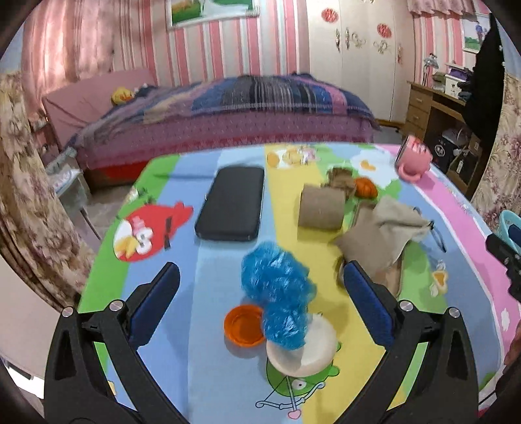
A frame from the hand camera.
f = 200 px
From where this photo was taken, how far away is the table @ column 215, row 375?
12.5 cm

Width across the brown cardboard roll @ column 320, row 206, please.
5.4 cm

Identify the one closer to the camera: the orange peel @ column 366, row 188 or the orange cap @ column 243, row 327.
The orange cap

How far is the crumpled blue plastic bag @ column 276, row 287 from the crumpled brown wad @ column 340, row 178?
20.2 cm

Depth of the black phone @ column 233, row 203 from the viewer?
27.2 cm

